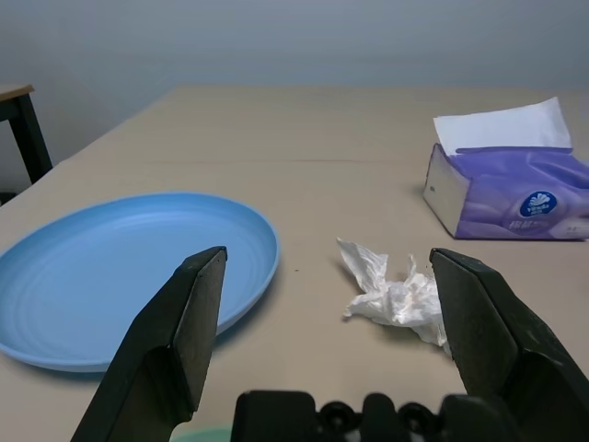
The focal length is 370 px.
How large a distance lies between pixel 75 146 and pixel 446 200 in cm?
150.5

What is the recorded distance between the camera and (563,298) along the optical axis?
24.0 cm

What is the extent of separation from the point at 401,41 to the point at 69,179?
104.2 cm

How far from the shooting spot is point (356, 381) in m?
0.18

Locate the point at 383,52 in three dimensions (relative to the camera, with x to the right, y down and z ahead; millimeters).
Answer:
(279, -533, 1134)

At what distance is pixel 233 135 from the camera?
586 mm

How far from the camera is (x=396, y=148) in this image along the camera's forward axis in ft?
1.73

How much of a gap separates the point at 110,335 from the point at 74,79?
55.54 inches

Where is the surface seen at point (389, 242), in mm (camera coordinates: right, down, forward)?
(79, 17, 301)

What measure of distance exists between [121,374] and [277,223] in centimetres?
26.5

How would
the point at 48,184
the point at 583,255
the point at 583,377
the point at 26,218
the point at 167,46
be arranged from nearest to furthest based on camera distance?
1. the point at 583,377
2. the point at 583,255
3. the point at 26,218
4. the point at 48,184
5. the point at 167,46

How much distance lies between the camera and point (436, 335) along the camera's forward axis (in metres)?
0.20

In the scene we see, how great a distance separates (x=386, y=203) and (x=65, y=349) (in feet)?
0.95

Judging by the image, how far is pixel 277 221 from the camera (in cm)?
33.4

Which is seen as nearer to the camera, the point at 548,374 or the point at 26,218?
the point at 548,374

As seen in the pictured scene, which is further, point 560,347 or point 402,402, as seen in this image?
point 402,402

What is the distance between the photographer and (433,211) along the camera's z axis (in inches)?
13.82

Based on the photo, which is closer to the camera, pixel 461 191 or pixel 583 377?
pixel 583 377

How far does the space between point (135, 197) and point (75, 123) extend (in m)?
1.31

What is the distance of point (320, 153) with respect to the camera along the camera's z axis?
50.7 cm

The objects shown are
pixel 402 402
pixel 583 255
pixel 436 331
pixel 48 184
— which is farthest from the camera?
pixel 48 184

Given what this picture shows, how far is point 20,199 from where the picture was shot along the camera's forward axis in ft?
1.21

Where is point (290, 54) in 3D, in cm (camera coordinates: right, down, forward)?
(-1.4, -53.7, 115.6)
